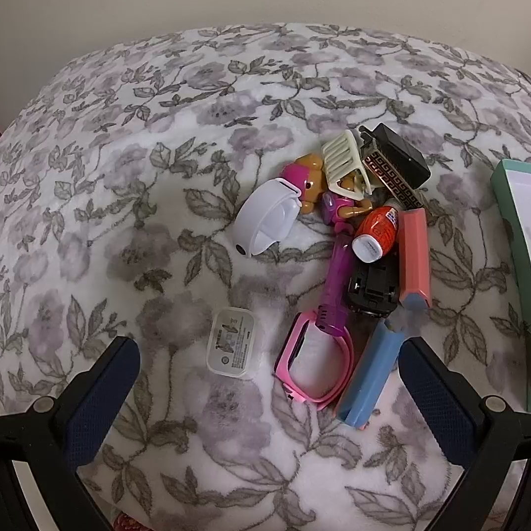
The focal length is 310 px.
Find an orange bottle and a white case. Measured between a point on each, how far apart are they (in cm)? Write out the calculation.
Orange bottle: at (377, 232), depth ≈ 19.3 cm
White case: at (233, 342), depth ≈ 17.4 cm
Offset in the image plane ≈ 11.4 cm
Depth offset = 19.3 - 17.4 = 1.9 cm
Total distance = √(offset in the image plane² + depth offset²) = √(11.4² + 1.9²) = 11.6 cm
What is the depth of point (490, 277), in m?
0.205
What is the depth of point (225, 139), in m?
0.302
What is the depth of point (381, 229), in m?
0.197
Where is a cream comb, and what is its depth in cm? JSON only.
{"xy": [344, 156], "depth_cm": 21.6}
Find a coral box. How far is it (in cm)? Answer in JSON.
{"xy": [414, 256], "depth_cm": 18.6}
